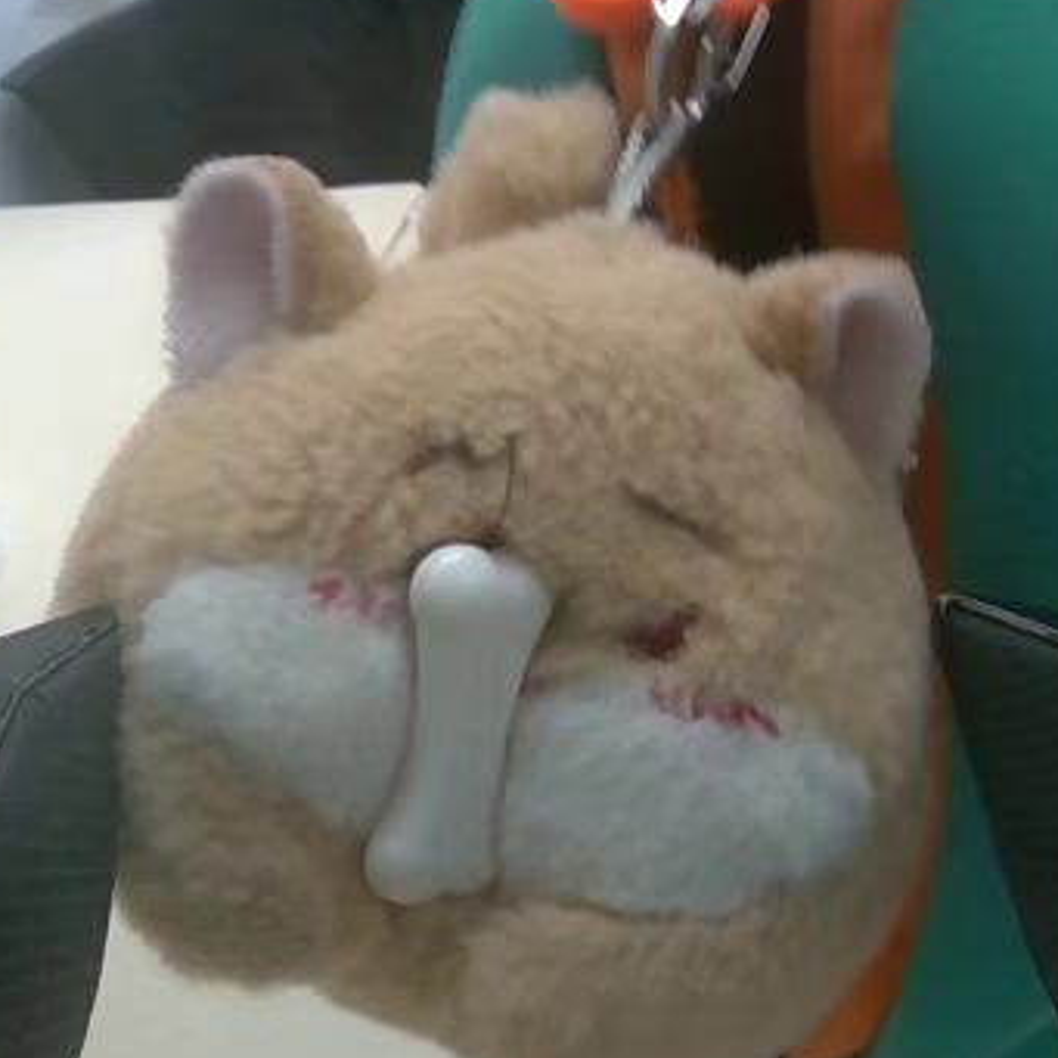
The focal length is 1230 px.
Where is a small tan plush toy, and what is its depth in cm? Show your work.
Pixel: (491, 541)
Edge pixels: (60, 600), (922, 595)
Span in the image = √((922 - 60)² + (600 - 595)²) = 862 px
Real span ≈ 6.7 cm
Distance = focal length · real span / span in the image = 1230 · 6.7 / 862 = 9.6 cm
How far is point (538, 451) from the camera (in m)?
0.09
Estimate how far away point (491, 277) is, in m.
0.10
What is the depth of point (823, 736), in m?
0.09
